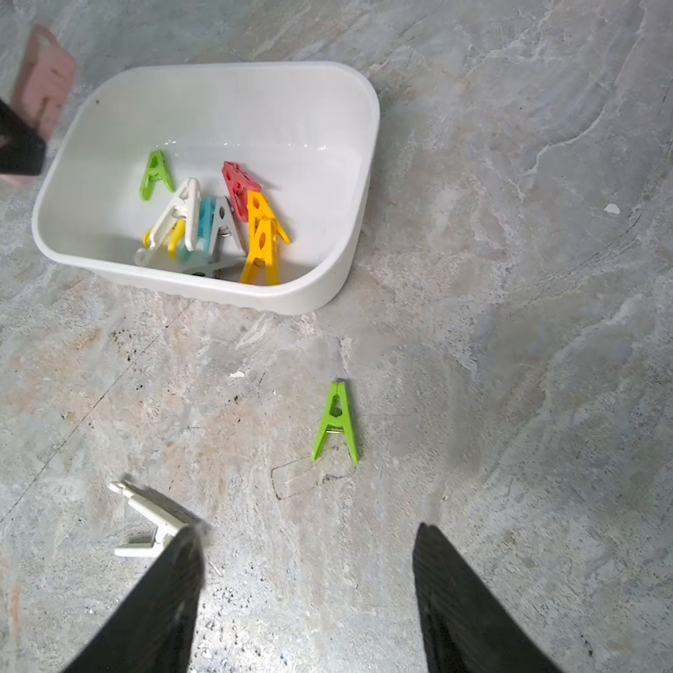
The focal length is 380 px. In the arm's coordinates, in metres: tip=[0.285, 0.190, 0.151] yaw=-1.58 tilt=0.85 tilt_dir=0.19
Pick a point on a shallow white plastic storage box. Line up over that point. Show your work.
Shallow white plastic storage box: pixel (287, 120)
Going straight down, the gripper lands at: (356, 512)
Gap right in the image ≈ -0.040 m
Gap up in the image ≈ 0.274 m
Image right, in the arm's axes = (cos(yaw), sin(yaw)) = (cos(-1.58), sin(-1.58)) = (-0.009, -1.000)
Image up, in the arm's axes = (-sin(yaw), cos(yaw)) = (1.000, -0.009)
Move = gap right × image right + gap up × image up = -0.040 × (-0.009, -1.000) + 0.274 × (1.000, -0.009) = (0.274, 0.038) m
New position = tip + move = (0.285, 0.190) + (0.274, 0.038) = (0.559, 0.228) m
Distance to move = √(0.274² + 0.038²) = 0.277 m
Already lined up (within 0.02 m)? 0.277 ≥ 0.02, so no
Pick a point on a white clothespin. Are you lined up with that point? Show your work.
White clothespin: pixel (146, 510)
Going straight down, the gripper lands at: (356, 512)
Gap right in the image ≈ -0.133 m
Gap up in the image ≈ -0.001 m
Image right, in the arm's axes = (cos(yaw), sin(yaw)) = (cos(-1.58), sin(-1.58)) = (-0.009, -1.000)
Image up, in the arm's axes = (-sin(yaw), cos(yaw)) = (1.000, -0.009)
Move = gap right × image right + gap up × image up = -0.133 × (-0.009, -1.000) + (-0.001) × (1.000, -0.009) = (0.000, 0.133) m
New position = tip + move = (0.285, 0.190) + (0.000, 0.133) = (0.285, 0.323) m
Distance to move = √(0.000² + 0.133²) = 0.133 m
Lined up (within 0.02 m)? 0.133 ≥ 0.02, so no
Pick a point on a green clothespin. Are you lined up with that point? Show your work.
Green clothespin: pixel (336, 422)
Going straight down, the gripper lands at: (356, 512)
Gap right in the image ≈ -0.008 m
Gap up in the image ≈ 0.050 m
Image right, in the arm's axes = (cos(yaw), sin(yaw)) = (cos(-1.58), sin(-1.58)) = (-0.009, -1.000)
Image up, in the arm's axes = (-sin(yaw), cos(yaw)) = (1.000, -0.009)
Move = gap right × image right + gap up × image up = -0.008 × (-0.009, -1.000) + 0.050 × (1.000, -0.009) = (0.050, 0.008) m
New position = tip + move = (0.285, 0.190) + (0.050, 0.008) = (0.335, 0.198) m
Distance to move = √(0.050² + 0.008²) = 0.051 m
Lined up (within 0.02 m)? 0.051 ≥ 0.02, so no
